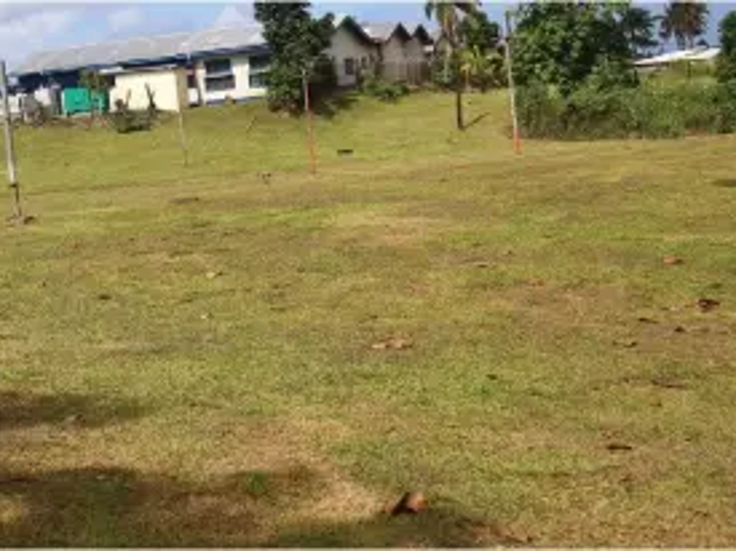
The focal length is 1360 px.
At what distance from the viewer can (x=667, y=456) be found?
6.11m

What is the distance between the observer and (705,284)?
1114 centimetres

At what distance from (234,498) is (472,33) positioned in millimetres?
52259

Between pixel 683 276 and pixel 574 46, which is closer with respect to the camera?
pixel 683 276

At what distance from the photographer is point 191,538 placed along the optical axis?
471 cm

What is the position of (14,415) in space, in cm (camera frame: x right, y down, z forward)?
(-175, 70, 662)

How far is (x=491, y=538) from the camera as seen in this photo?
4875 millimetres

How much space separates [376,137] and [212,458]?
3936 centimetres

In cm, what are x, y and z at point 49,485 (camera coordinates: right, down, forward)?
(-127, 84, 534)

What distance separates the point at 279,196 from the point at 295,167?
522 inches

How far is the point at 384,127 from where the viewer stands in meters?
47.4

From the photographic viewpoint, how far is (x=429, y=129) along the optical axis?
148 feet

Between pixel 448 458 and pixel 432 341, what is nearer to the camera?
pixel 448 458

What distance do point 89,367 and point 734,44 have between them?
4531 centimetres

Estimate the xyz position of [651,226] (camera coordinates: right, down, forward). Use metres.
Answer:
(2.90, -0.51, 14.81)

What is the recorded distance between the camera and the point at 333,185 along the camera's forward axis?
22.9 meters

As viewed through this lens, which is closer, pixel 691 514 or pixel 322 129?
pixel 691 514

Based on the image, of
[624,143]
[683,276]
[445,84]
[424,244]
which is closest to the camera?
[683,276]

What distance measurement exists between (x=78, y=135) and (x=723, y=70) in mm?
22507

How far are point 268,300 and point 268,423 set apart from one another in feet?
14.1

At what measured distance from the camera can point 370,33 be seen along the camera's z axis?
6458 cm

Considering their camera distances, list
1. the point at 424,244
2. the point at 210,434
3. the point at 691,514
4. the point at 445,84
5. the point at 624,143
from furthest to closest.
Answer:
the point at 445,84 > the point at 624,143 > the point at 424,244 > the point at 210,434 > the point at 691,514

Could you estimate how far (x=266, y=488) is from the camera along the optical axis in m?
5.41
